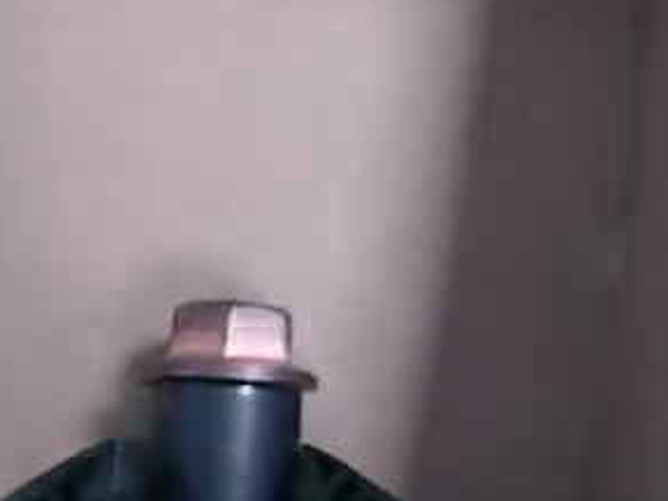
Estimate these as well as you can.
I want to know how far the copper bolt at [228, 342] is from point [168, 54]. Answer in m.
In the real scene, the copper bolt at [228, 342] and point [168, 54] are separated by 0.048 meters, point to point.
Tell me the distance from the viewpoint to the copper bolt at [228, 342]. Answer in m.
The camera's distance to the copper bolt at [228, 342] comes out to 0.118 meters.
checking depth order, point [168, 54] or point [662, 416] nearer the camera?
For point [168, 54] versus point [662, 416], closer to the camera is point [662, 416].
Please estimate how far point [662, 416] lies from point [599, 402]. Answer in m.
The segment joining point [662, 416] and point [599, 402] has a length of 0.020 meters.
